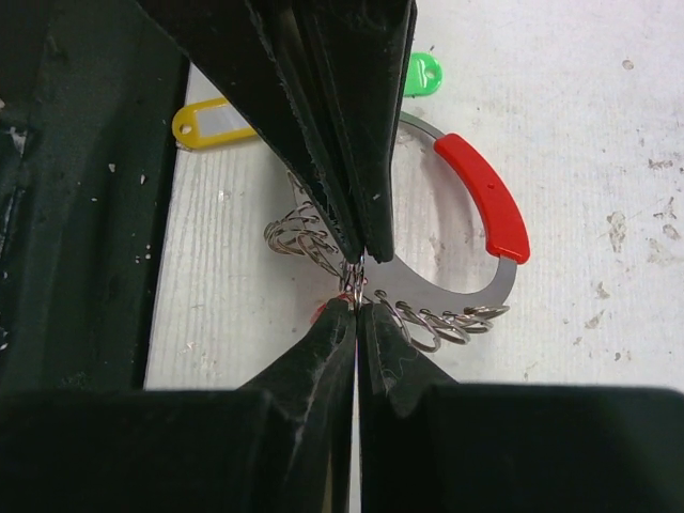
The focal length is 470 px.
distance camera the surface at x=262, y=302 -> 21.4 cm
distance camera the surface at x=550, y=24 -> 25.7 cm
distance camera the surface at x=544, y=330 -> 22.3 cm
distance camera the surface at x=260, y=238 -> 21.9 cm
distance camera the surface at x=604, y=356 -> 22.4 cm
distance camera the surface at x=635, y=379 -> 22.3 cm
